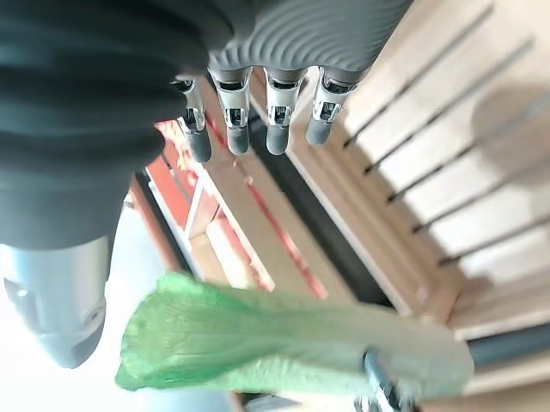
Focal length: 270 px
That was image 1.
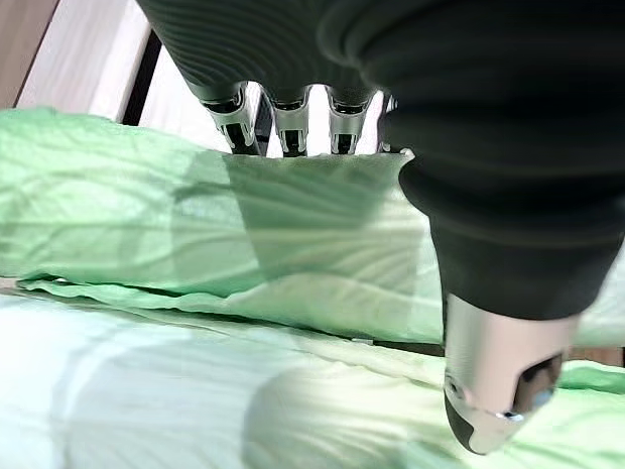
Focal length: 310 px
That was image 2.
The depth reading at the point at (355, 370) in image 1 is 0.12 m.
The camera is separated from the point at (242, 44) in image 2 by 0.07 m.
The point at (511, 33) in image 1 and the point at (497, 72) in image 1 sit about 0.05 m from each other.
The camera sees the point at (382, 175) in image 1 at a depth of 0.60 m.
